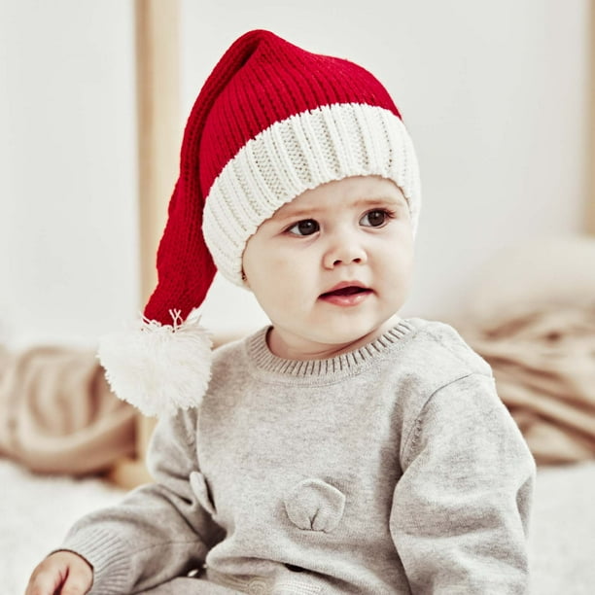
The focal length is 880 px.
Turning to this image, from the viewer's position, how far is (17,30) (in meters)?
2.35

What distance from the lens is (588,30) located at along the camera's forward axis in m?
2.72

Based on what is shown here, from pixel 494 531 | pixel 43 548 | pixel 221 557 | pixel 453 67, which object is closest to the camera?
pixel 494 531

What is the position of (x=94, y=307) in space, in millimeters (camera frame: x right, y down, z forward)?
(-547, 28, 2385)

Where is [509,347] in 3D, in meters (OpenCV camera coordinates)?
(0.46, 0.11, 1.92)

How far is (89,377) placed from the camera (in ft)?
6.14

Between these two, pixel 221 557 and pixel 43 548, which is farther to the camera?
pixel 43 548

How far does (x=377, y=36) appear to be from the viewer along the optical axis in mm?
2162

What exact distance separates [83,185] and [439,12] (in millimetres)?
1056

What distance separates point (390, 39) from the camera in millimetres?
2221

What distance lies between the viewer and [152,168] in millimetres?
1562

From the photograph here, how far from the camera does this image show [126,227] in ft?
7.52

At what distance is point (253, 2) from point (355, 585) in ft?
4.36

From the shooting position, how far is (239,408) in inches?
35.7

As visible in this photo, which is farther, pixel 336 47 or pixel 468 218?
pixel 468 218

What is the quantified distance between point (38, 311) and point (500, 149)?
142 centimetres

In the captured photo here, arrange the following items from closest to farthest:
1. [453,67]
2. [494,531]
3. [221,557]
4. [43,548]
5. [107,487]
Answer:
[494,531], [221,557], [43,548], [107,487], [453,67]

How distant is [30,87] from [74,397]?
3.10 ft

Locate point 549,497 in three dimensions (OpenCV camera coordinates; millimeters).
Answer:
(446, 354, 1564)

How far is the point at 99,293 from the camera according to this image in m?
2.37

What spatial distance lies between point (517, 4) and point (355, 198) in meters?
2.02

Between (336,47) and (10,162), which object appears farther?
(10,162)

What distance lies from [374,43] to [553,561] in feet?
4.42
